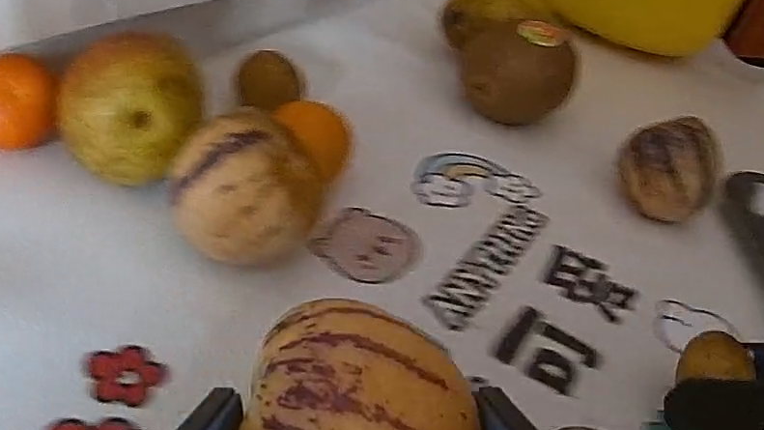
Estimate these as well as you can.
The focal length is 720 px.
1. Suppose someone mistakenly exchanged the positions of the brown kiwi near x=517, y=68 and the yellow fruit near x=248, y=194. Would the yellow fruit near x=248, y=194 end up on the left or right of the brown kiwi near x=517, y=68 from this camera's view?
right
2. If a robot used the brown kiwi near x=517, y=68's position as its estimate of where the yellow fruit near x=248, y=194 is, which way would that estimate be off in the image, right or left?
right
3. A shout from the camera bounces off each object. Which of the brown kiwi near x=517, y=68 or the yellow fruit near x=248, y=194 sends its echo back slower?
the brown kiwi
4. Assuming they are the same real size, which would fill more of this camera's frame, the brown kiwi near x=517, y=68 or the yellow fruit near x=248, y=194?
the yellow fruit
